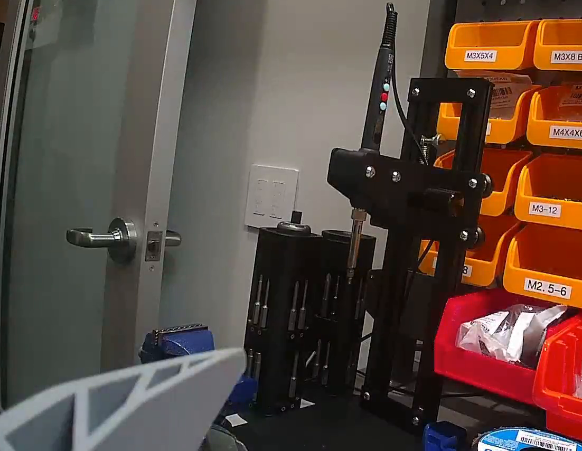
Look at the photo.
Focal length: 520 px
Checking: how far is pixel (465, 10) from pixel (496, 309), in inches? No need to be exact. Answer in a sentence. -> The 3D distance between pixel (465, 10) and pixel (496, 309) comes to 15 in.
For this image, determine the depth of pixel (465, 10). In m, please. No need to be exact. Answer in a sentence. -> Relative to the camera, pixel (465, 10) sits at a depth of 0.60 m.
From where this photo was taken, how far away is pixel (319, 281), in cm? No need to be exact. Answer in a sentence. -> Along the camera's viewing axis, pixel (319, 281) is 54 cm out.
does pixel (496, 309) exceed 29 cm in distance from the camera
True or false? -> true
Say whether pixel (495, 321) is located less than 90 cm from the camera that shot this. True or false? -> true
